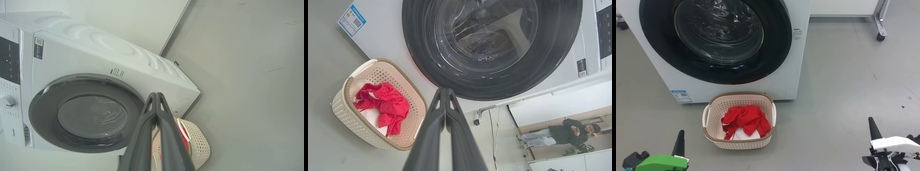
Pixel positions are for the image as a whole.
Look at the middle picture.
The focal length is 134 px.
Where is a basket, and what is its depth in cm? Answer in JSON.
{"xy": [350, 119], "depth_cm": 33.9}
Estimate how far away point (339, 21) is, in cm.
46.6
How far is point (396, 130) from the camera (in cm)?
49.1
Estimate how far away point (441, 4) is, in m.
0.40
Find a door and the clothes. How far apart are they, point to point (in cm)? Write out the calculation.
Door: pixel (559, 42), depth ~ 32.0 cm
Clothes: pixel (386, 106), depth ~ 42.3 cm
Difference in the image plane ~ 50.2 cm
Depth difference = 42.3 - 32.0 = 10.3 cm
Total distance = sqrt(difference in the image plane**2 + depth difference**2) = sqrt(50.2**2 + 10.3**2) = 51.2 cm
